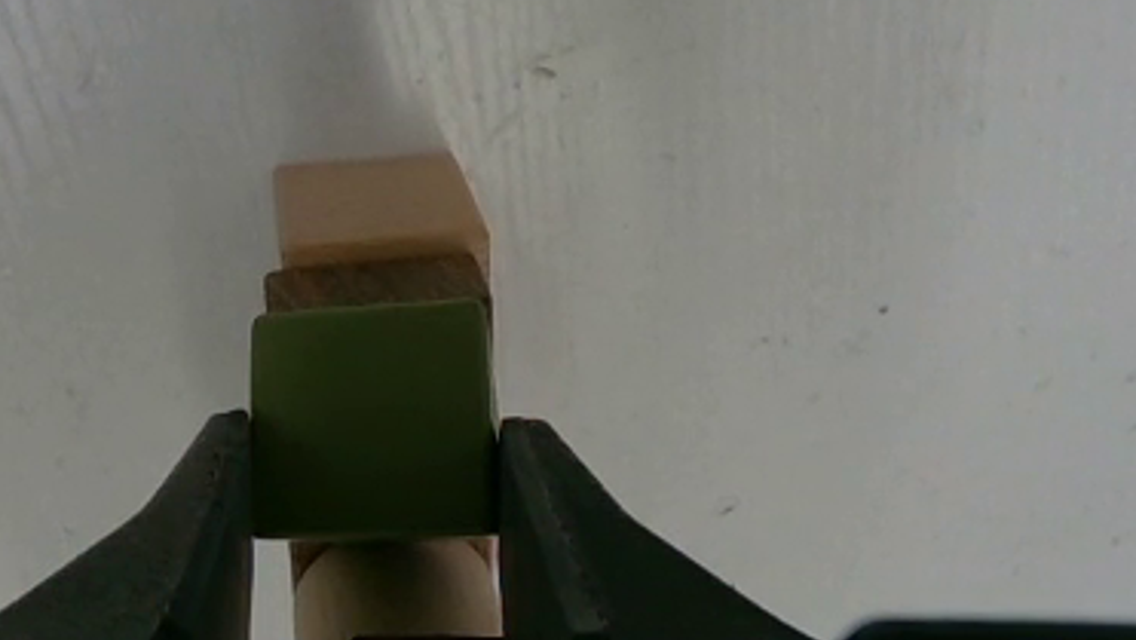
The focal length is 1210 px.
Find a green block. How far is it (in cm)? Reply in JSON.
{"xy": [372, 396], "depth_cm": 14.5}
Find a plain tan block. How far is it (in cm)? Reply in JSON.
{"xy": [347, 212], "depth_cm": 18.1}
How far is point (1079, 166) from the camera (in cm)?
19.2
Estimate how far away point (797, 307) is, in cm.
21.4
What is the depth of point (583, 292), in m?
0.208
